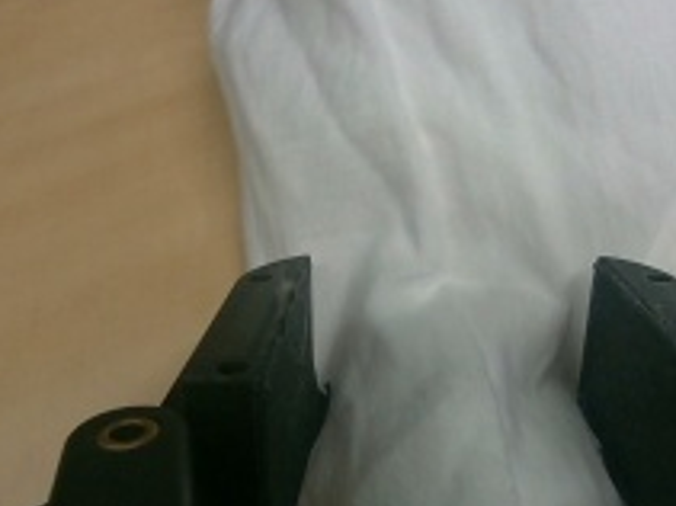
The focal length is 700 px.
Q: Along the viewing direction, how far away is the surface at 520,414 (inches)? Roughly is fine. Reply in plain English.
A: Close to 4 inches.
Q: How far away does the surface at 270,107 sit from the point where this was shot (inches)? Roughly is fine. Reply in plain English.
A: About 6 inches.
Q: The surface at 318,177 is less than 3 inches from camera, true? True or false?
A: false
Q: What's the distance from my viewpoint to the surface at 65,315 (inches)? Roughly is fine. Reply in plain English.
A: Close to 5 inches.
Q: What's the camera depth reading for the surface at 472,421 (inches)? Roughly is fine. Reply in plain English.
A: That's 4 inches.
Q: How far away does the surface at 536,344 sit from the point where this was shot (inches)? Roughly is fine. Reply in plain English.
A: It's about 4 inches away.
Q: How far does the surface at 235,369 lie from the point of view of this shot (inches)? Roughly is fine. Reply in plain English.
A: Roughly 3 inches.
